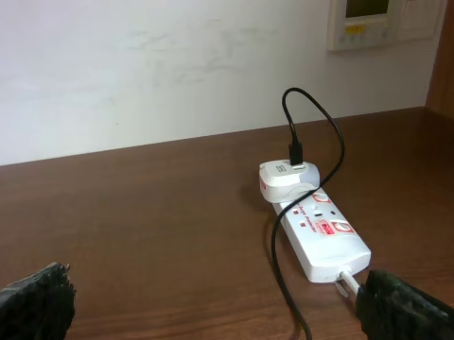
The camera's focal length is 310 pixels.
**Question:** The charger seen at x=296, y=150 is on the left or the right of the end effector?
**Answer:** right

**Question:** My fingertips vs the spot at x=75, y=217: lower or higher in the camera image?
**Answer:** lower

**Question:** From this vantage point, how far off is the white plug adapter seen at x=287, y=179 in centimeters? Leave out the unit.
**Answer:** 36.5

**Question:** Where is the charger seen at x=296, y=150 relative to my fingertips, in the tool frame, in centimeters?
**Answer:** right 9.3; down 6.3; forward 27.7

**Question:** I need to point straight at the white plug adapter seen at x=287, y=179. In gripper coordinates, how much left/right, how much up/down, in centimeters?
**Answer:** right 8.0; down 9.2

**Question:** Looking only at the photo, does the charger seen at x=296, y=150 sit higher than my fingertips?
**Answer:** yes

